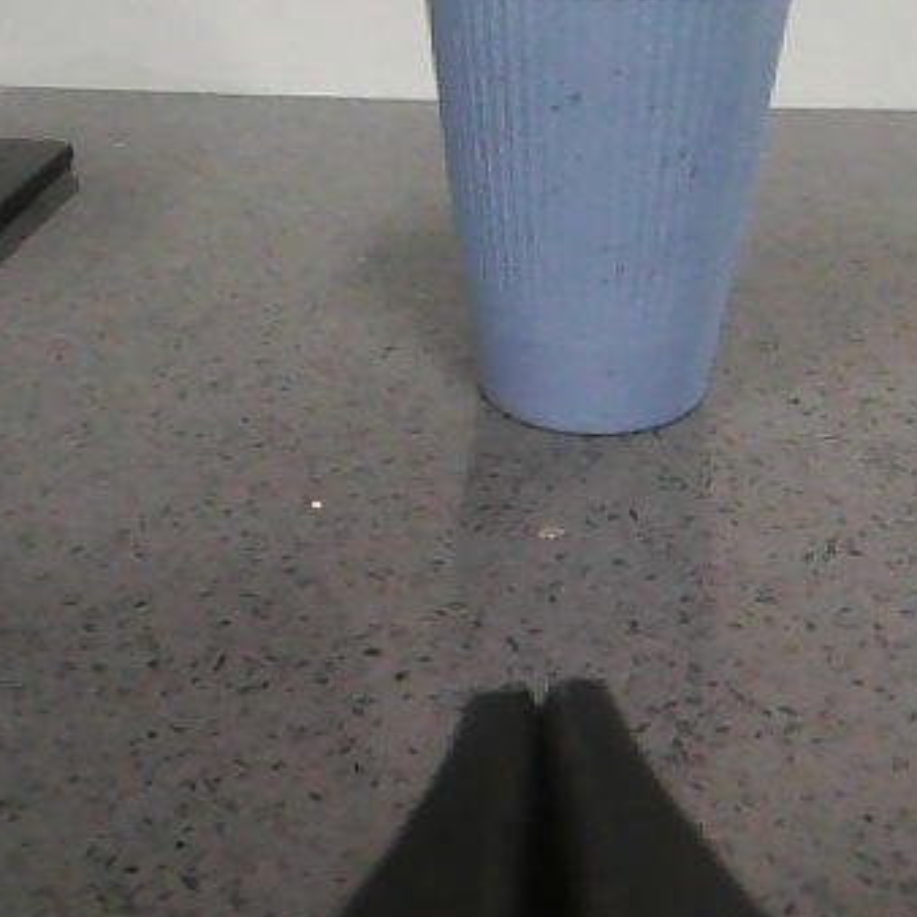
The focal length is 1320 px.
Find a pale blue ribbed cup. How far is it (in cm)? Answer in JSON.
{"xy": [603, 158], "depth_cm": 26.5}
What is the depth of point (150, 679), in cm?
22.7
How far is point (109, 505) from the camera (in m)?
0.276
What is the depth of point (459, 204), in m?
0.294
